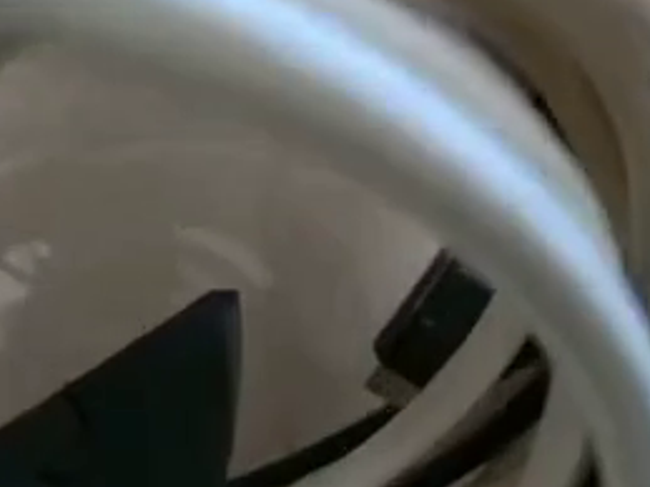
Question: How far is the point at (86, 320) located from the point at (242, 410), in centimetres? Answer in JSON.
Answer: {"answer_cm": 3.9}

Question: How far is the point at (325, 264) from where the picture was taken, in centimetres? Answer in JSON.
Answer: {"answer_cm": 18.7}

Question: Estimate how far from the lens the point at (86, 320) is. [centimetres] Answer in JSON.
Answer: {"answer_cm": 17.4}

